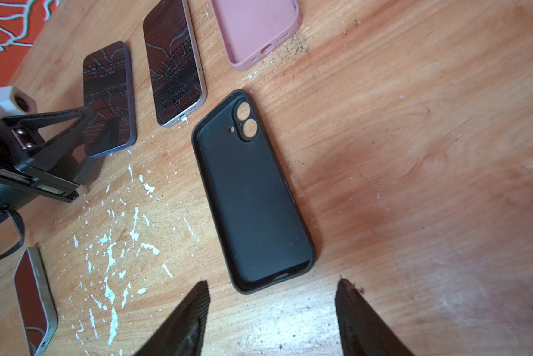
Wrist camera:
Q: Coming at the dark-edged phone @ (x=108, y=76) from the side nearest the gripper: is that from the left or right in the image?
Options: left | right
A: right
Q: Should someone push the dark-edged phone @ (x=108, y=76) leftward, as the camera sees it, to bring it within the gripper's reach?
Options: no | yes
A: no
